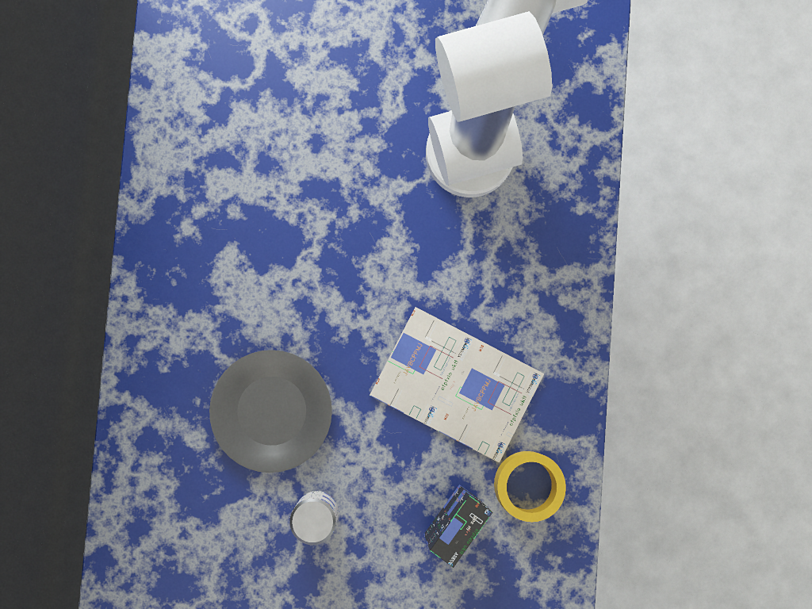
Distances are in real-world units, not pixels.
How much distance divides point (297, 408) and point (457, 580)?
361 mm

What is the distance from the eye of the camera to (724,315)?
93.46 inches

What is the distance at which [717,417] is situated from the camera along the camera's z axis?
2.356 m

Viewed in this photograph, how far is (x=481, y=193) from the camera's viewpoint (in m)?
1.694

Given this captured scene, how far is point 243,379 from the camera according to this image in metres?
1.683

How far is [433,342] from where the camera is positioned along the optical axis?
169.5 centimetres

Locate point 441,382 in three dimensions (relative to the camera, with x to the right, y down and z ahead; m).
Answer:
(0.055, 0.121, 1.690)

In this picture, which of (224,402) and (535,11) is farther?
(224,402)

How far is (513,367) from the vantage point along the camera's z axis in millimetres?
1696

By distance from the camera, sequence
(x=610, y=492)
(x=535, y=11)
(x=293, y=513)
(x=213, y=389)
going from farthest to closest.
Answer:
(x=610, y=492) → (x=213, y=389) → (x=293, y=513) → (x=535, y=11)

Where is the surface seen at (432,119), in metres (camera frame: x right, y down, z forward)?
(0.039, -0.272, 1.608)

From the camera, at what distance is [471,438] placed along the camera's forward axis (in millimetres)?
1685

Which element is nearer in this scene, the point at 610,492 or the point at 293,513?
the point at 293,513

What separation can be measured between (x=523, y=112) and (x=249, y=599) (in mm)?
868

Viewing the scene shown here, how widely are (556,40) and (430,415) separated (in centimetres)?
62.9

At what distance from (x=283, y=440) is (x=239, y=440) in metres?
0.068

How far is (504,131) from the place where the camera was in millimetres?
1511
